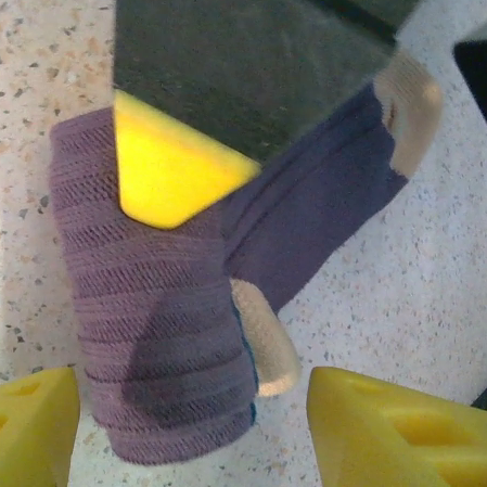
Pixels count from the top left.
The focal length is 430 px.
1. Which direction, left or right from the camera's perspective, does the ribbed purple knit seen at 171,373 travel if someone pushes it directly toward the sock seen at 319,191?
Right.
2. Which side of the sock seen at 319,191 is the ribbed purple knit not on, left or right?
Right.
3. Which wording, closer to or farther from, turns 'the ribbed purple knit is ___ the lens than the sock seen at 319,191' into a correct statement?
Closer to.
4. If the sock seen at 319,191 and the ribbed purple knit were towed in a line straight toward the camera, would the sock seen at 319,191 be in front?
No.
